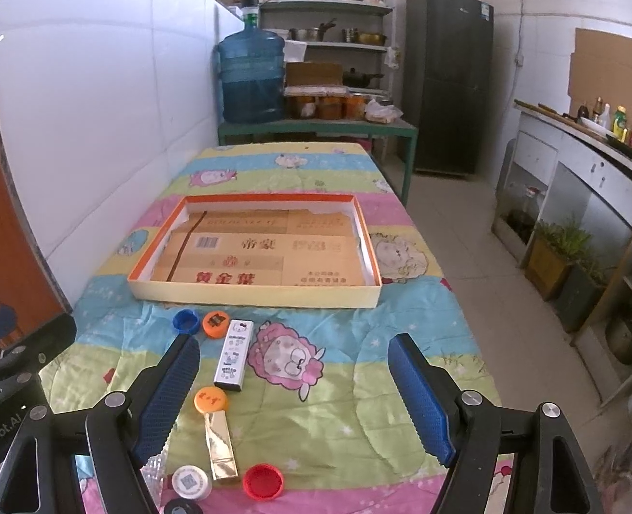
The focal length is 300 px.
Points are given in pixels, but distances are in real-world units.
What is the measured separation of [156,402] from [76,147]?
425 millimetres

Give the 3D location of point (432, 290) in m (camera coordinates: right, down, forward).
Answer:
(0.149, 0.042, 0.359)

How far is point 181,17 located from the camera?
1.838ft

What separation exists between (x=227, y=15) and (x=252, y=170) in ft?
3.290

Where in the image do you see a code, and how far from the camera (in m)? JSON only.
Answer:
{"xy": [191, 483], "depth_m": 0.160}

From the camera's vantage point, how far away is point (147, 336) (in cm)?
28.0

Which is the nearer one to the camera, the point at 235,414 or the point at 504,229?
the point at 235,414

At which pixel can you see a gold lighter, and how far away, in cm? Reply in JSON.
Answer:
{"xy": [218, 447], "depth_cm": 18.5}

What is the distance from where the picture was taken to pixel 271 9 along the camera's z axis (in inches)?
66.77

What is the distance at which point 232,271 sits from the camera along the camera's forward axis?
0.373 meters

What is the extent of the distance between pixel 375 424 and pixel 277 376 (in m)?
0.101

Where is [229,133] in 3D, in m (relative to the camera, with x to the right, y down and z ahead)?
(-0.339, -0.493, 1.074)

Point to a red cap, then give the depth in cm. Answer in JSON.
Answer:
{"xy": [263, 483], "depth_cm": 17.6}

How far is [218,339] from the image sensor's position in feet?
0.951

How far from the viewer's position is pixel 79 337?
26.4 cm

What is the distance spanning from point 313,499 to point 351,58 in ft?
8.285

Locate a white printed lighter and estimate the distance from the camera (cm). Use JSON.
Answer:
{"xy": [233, 355], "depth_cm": 26.3}

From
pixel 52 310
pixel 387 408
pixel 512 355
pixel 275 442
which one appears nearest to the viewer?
pixel 275 442

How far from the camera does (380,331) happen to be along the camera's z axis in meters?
0.307

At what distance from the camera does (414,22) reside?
158.2cm

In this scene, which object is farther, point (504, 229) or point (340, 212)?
point (504, 229)
